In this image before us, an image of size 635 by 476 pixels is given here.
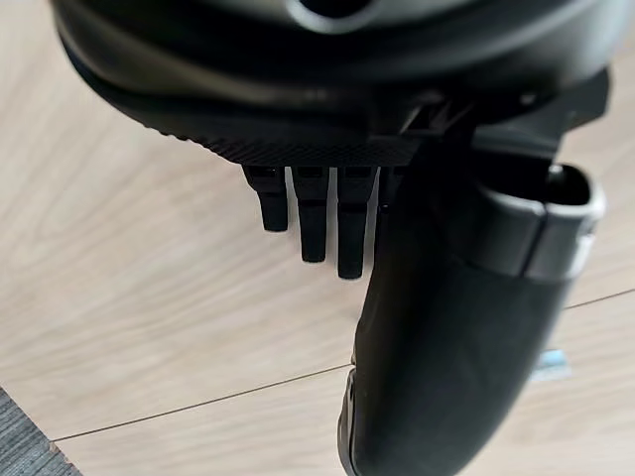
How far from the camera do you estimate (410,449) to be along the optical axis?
2.74 inches

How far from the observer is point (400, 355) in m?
0.062

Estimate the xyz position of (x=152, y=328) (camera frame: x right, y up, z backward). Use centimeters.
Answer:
(-15.2, -6.6, -25.3)

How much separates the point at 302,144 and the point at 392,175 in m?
0.084

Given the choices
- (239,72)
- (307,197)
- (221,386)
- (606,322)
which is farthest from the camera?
(221,386)

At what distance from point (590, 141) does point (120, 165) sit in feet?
0.861

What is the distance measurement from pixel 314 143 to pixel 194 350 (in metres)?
0.246

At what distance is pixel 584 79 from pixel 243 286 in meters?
0.204

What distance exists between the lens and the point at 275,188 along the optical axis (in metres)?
0.145

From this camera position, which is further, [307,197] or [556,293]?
[307,197]

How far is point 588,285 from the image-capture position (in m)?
0.168

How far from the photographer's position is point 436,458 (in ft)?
0.231

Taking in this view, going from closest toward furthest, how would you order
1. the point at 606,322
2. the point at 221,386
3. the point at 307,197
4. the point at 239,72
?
the point at 239,72 < the point at 307,197 < the point at 606,322 < the point at 221,386

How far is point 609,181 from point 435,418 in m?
0.161

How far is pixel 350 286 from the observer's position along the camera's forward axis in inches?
7.64

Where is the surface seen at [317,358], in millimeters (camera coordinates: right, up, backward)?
(-11, -82, -228)

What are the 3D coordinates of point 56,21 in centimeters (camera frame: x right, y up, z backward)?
(-4.5, 3.8, -4.7)

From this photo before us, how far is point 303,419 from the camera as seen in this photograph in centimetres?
26.2

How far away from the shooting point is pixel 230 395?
0.881 feet

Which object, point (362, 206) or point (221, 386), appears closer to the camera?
point (362, 206)

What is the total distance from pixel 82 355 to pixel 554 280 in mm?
380

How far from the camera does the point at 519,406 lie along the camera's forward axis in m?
0.211
